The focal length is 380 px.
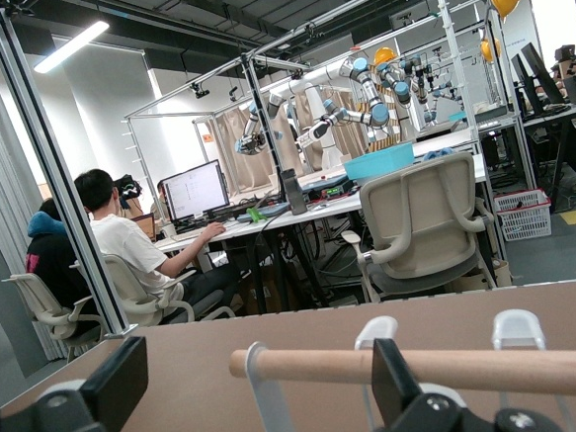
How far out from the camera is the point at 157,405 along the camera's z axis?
508mm

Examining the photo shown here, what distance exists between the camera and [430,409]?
0.336 feet

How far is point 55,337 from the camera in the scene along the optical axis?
7.067 ft

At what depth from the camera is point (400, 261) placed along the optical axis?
145.9 centimetres

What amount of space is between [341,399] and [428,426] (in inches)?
13.53

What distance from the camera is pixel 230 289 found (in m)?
2.268

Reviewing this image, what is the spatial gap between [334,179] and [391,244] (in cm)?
77.0

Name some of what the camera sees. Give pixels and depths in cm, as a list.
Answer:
- white prong (268,399): 18.7 cm
- rod (459,366): 13.3 cm

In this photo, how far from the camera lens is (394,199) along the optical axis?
1.371 m

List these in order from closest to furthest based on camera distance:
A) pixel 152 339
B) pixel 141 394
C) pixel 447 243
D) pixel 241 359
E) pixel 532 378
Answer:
pixel 532 378, pixel 141 394, pixel 241 359, pixel 152 339, pixel 447 243

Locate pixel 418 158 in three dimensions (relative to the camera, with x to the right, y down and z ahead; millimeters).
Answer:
(721, -318, 2121)

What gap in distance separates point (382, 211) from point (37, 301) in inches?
76.77

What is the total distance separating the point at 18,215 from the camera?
2978 millimetres

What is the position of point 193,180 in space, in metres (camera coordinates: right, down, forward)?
(-0.651, -0.245, 2.621)

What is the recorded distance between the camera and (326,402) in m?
0.408

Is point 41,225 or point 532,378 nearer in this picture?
point 532,378

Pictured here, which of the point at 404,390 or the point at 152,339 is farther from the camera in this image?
the point at 152,339

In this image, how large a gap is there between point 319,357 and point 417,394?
5.7cm
